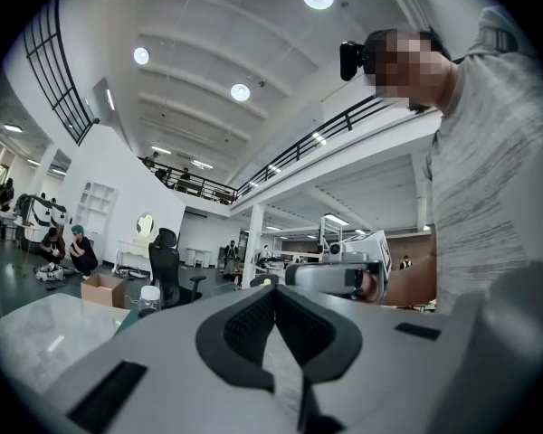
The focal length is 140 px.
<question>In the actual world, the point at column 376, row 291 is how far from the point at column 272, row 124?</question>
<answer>4.704 meters.</answer>
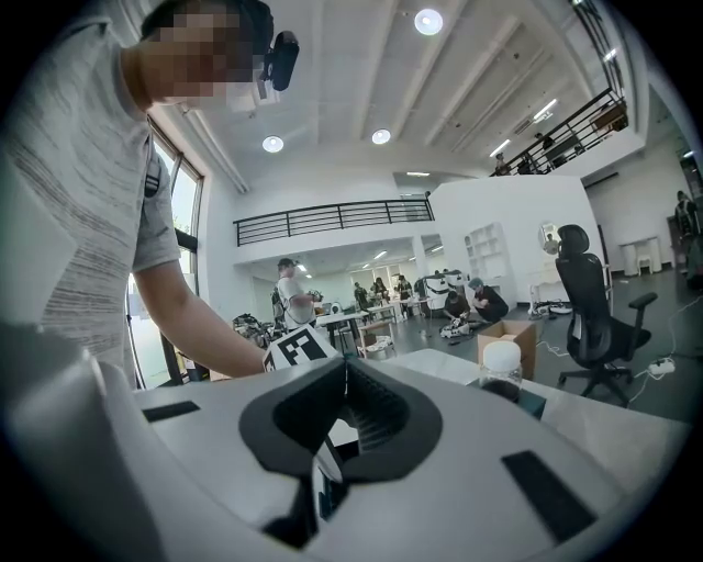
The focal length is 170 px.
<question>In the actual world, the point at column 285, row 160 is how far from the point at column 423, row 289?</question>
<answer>5.238 meters.</answer>
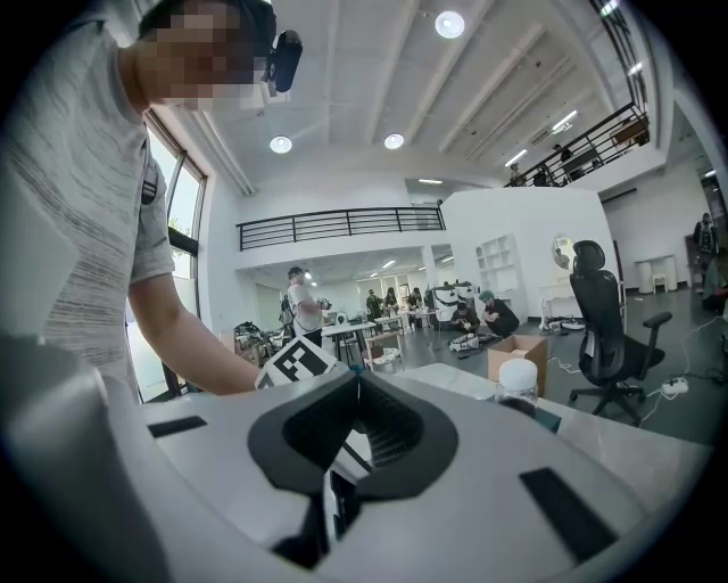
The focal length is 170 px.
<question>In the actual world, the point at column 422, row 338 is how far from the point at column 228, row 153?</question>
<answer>6.030 meters.</answer>
